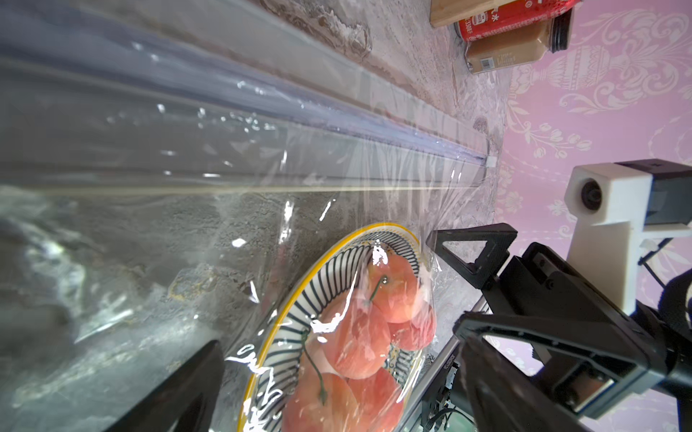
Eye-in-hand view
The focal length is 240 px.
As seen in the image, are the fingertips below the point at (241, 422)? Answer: No.
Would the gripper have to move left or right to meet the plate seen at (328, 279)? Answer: left
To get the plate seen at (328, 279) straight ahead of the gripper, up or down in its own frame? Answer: Move down.
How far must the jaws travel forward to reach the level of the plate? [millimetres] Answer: Estimated 70 mm.
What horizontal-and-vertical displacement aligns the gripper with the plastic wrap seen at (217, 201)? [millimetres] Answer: Go 65 mm left and 36 mm up.
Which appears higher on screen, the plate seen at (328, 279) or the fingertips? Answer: In the image, the plate seen at (328, 279) appears higher than the fingertips.
